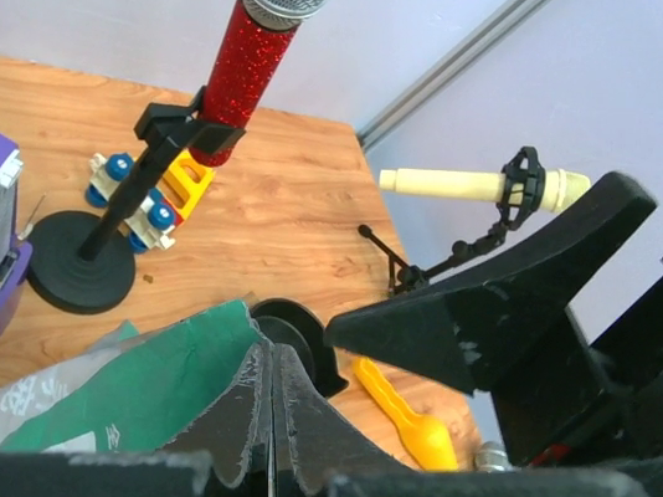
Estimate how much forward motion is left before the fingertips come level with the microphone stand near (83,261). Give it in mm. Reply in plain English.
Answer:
268 mm in the pointing direction.
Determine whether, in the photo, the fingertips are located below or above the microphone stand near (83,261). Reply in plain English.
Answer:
In the photo, the fingertips are below the microphone stand near (83,261).
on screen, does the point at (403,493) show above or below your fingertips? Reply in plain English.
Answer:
In the image, the point at (403,493) is below the fingertips.
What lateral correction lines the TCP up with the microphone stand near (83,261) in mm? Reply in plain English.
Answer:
My estimate is 188 mm left.
